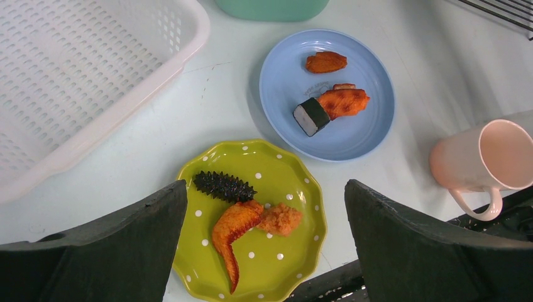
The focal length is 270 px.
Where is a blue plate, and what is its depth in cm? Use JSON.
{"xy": [352, 134], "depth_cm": 38.7}
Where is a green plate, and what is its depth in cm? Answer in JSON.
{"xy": [252, 160], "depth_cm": 34.8}
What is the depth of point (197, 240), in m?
0.315
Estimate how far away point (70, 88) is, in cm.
32.8
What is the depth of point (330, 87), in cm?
39.9
